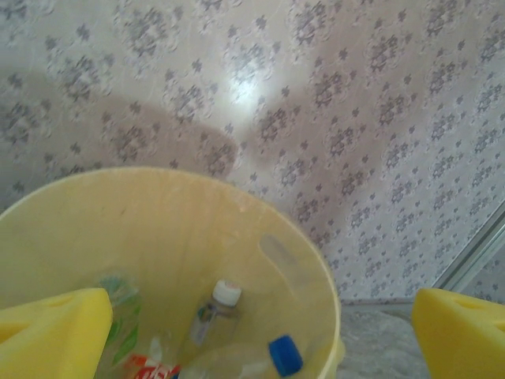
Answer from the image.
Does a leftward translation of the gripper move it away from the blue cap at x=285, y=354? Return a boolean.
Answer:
True
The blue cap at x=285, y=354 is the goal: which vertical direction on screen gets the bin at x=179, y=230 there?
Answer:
Down
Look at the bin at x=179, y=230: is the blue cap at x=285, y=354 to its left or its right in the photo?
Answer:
Right
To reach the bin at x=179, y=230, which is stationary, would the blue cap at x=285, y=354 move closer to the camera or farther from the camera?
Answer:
Farther
